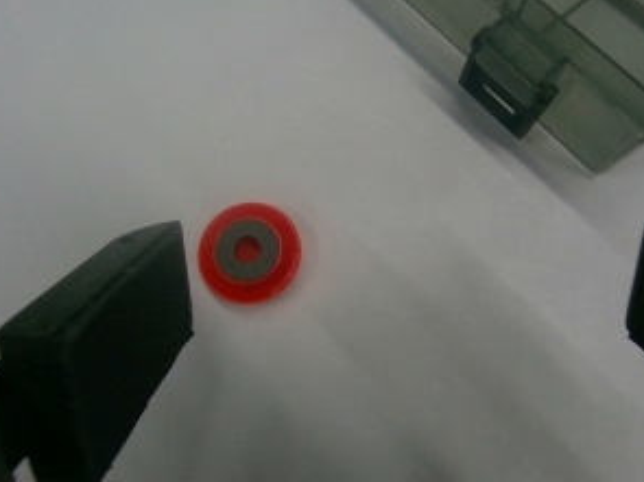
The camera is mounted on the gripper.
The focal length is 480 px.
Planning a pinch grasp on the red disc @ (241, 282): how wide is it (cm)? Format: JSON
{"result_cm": 2.8}
